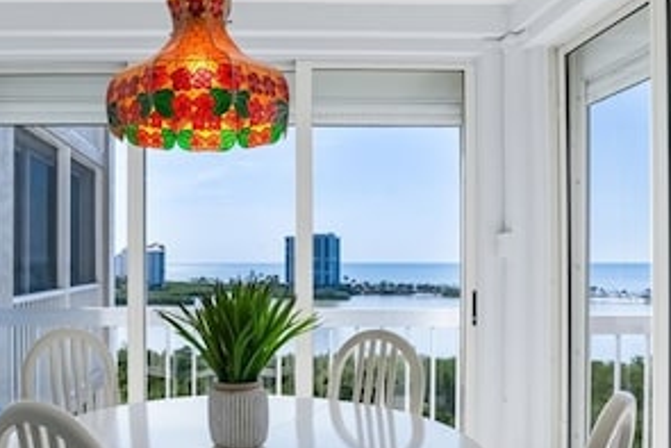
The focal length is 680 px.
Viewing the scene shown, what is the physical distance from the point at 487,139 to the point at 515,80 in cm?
32

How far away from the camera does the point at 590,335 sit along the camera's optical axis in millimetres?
3316

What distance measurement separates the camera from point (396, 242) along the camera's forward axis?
3.91 metres

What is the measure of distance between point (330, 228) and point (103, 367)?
168cm

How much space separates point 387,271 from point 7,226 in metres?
2.15

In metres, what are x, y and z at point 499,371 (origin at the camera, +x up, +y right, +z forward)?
(-0.79, 0.84, 3.68)

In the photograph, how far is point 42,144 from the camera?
12.3 ft

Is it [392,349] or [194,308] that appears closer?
[194,308]

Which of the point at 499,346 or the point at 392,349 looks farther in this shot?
the point at 499,346

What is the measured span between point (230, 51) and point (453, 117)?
94.1 inches

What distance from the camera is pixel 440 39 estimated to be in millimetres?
3740

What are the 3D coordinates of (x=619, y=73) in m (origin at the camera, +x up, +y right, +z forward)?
(0.63, 1.18, 3.13)

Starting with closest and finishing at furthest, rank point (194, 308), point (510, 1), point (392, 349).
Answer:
point (194, 308), point (392, 349), point (510, 1)

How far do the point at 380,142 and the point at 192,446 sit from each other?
251 cm

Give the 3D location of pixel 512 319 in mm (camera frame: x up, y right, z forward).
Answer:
(-505, 899, 3664)

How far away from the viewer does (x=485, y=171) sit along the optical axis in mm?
3782

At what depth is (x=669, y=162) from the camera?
269 centimetres

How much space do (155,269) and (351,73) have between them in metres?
1.52

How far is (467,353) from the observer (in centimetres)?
380

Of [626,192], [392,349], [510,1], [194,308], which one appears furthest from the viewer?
[510,1]

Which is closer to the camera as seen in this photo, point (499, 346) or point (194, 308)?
point (194, 308)

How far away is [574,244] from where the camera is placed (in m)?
3.48

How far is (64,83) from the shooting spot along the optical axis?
3.69 meters
